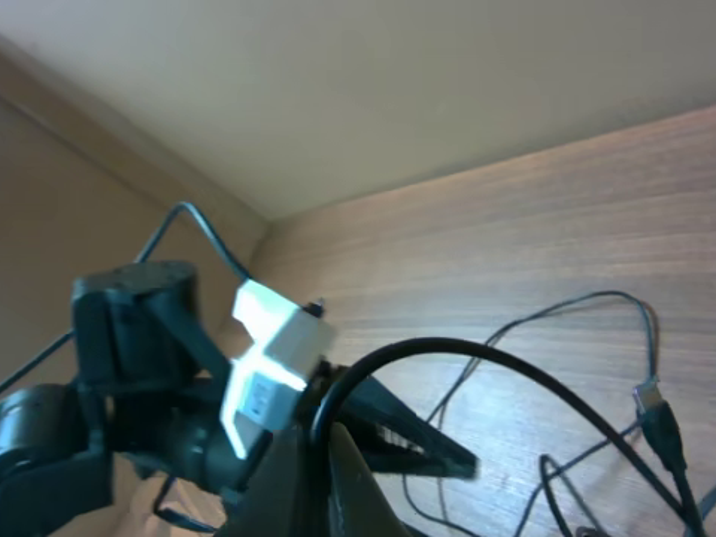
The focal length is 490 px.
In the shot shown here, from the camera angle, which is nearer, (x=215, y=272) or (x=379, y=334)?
(x=379, y=334)

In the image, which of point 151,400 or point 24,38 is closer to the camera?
point 151,400

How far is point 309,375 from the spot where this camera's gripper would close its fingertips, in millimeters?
102

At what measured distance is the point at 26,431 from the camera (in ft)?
0.760

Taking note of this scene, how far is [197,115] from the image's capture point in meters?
0.827

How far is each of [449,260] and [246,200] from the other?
0.581 m

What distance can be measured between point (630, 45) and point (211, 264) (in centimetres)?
80.5

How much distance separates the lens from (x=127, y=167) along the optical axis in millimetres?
930

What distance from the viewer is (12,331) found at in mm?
783

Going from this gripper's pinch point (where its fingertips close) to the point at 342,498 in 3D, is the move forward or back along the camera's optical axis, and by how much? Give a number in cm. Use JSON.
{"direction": "back", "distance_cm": 3.1}

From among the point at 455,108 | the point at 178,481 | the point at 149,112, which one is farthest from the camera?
the point at 149,112

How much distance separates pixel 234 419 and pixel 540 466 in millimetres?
297

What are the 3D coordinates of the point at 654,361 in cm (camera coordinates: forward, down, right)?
(39.1, 7.2, 22.7)

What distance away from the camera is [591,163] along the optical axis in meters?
0.536

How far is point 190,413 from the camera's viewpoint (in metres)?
0.261

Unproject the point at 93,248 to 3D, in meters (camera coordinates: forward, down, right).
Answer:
(0.877, -0.038, -0.504)

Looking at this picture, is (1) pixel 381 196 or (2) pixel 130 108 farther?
(2) pixel 130 108

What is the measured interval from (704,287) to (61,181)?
95.9 centimetres

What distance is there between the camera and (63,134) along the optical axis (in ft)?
2.833

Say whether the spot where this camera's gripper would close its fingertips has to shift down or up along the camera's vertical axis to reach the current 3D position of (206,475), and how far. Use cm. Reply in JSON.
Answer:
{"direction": "down", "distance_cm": 7.4}

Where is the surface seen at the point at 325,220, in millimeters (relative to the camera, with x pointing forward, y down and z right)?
(914, -91, -62)

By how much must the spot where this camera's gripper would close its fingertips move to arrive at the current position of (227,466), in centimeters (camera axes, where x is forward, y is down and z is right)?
(14.4, 6.5, -5.7)

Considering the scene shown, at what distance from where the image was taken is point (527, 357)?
46.8cm

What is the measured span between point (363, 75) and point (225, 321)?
1.942 ft

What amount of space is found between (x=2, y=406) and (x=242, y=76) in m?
0.568

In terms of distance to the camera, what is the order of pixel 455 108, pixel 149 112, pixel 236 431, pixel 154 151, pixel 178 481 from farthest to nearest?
pixel 154 151, pixel 149 112, pixel 178 481, pixel 455 108, pixel 236 431

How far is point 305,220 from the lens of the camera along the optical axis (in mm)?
980
